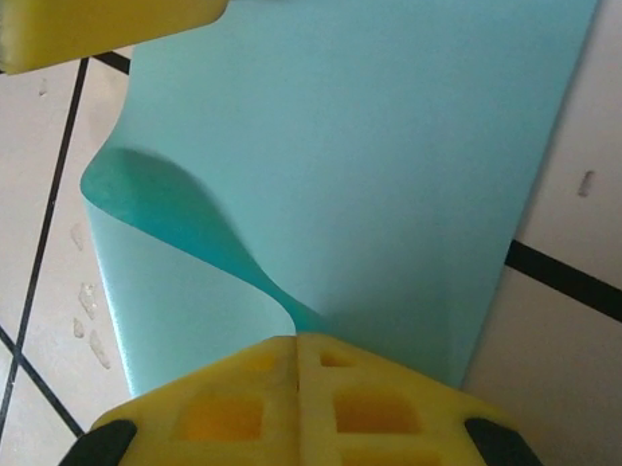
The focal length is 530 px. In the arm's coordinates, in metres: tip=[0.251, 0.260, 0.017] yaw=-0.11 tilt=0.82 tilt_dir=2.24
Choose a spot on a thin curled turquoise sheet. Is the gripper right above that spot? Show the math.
Thin curled turquoise sheet: pixel (392, 82)
Going straight down, the gripper lands at: (320, 354)
Offset right in the picture ≈ 0.018 m
Offset up in the picture ≈ 0.048 m
Picture right, in the arm's axes = (cos(yaw), sin(yaw)) = (cos(-0.11), sin(-0.11)) = (0.994, -0.110)
Picture up, in the arm's axes = (-sin(yaw), cos(yaw)) = (0.110, 0.994)
Move = offset right × picture right + offset up × picture up = 0.018 × (0.994, -0.110) + 0.048 × (0.110, 0.994) = (0.023, 0.046) m
Target = tip + move = (0.251, 0.260) + (0.023, 0.046) = (0.274, 0.306) m
Distance to move = √(0.023² + 0.046²) = 0.051 m
Lined up (within 0.02 m)? 0.051 ≥ 0.02, so no
